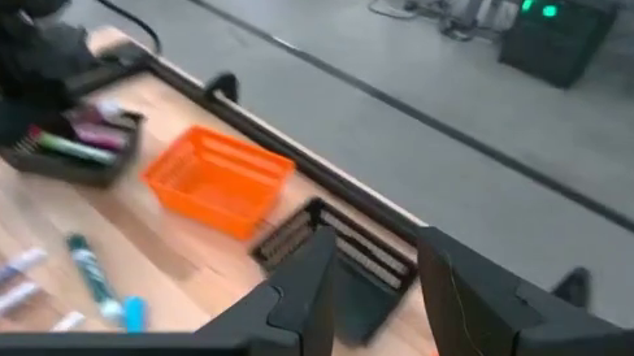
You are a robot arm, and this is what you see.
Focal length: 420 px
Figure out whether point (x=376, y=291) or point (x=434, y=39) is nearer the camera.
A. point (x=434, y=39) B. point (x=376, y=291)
B

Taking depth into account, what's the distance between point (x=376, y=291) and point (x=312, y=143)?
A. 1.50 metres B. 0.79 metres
A

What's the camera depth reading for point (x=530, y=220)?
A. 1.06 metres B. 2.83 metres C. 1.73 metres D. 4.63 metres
C

